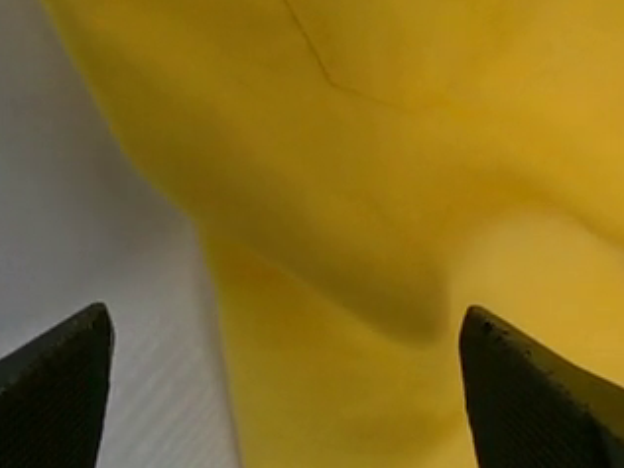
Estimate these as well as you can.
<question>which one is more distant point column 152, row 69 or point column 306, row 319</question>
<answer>point column 306, row 319</answer>
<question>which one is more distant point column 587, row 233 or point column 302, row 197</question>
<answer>point column 587, row 233</answer>
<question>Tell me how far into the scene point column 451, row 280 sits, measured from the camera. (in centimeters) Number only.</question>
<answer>19.3</answer>
